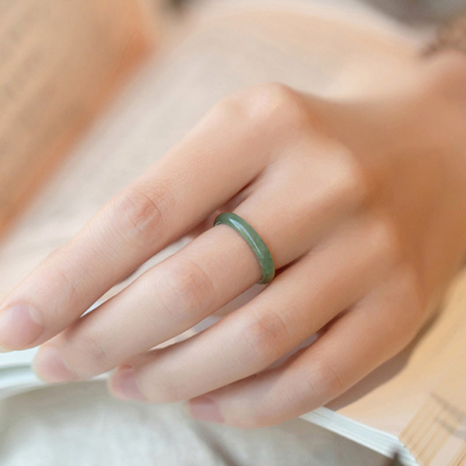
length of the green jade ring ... 2.0 centimeters
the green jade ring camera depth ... 21.1 centimeters
